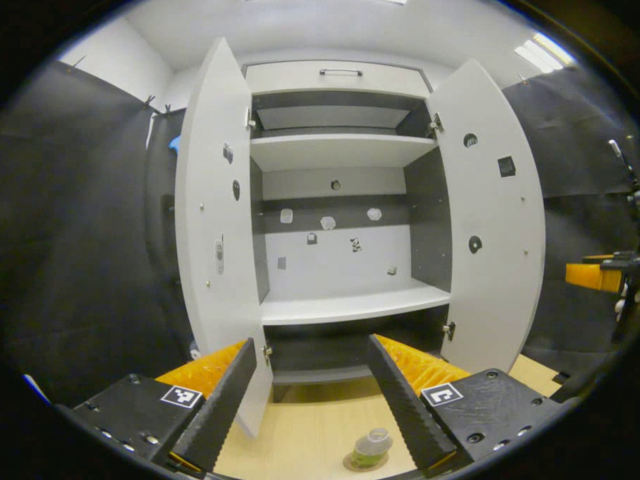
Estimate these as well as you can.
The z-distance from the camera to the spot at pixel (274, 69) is 16.4 in.
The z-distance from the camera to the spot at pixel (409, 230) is 29.1 in.
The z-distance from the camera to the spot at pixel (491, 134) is 11.1 in.
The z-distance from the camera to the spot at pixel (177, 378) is 3.0 in.
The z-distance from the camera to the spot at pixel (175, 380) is 2.9 in.
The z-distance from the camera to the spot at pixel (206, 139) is 8.9 in.
